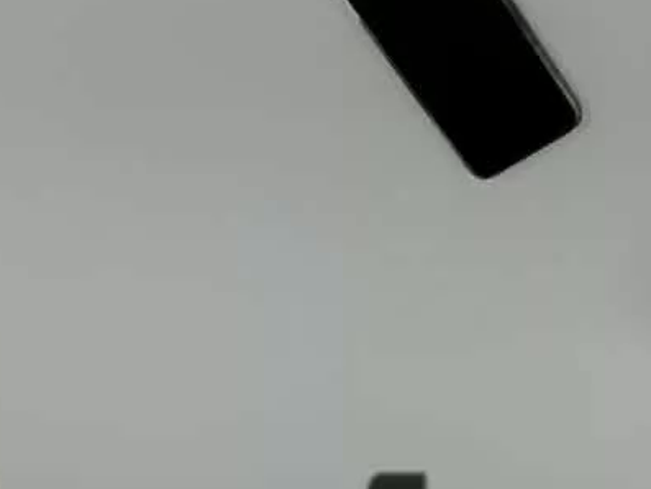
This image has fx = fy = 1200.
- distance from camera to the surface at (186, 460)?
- It's 85.5 cm away.
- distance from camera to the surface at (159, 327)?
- It's 80.4 cm away.
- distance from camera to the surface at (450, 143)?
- It's 68.2 cm away.
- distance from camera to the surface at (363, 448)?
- It's 81.0 cm away.
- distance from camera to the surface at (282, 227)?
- It's 74.5 cm away.
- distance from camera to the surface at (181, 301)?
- It's 79.0 cm away.
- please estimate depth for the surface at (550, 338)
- Roughly 73.1 cm.
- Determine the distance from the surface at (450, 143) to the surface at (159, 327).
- Roughly 24.0 cm in a straight line.
